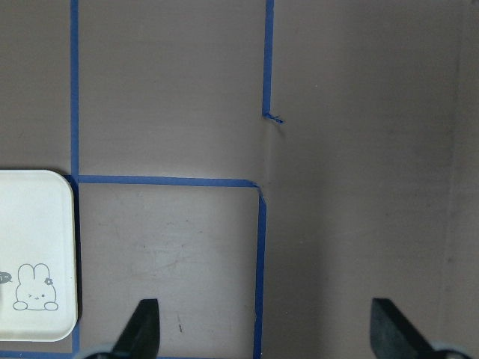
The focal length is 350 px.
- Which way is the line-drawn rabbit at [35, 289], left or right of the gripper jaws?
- Left
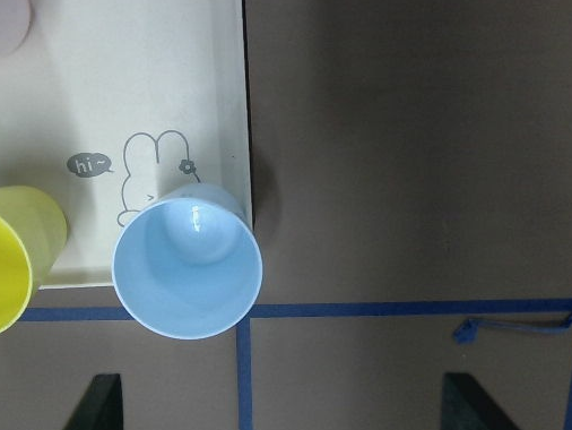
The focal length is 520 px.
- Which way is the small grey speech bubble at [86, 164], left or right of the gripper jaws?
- Left
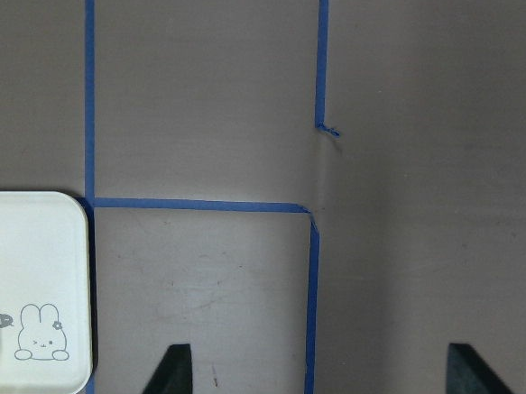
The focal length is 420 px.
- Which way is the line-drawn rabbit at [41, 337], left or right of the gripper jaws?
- Left
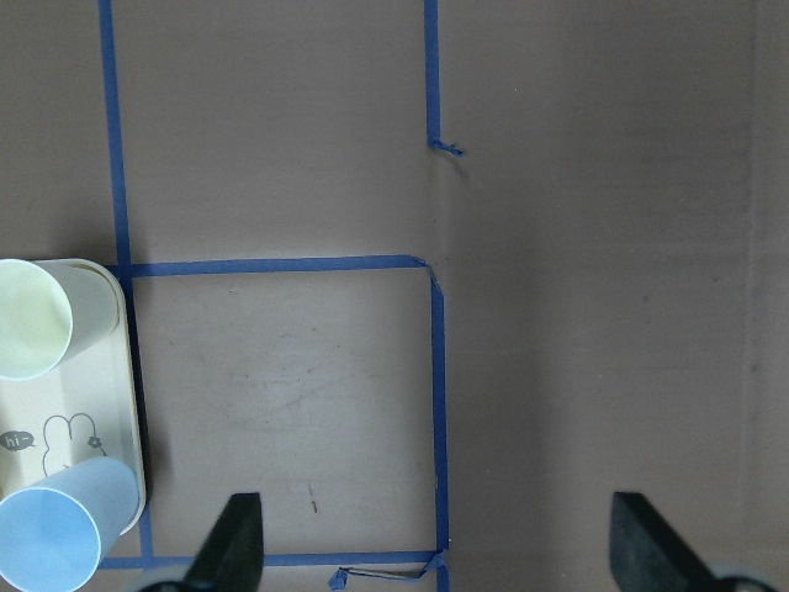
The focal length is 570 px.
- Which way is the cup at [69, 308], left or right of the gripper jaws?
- Left
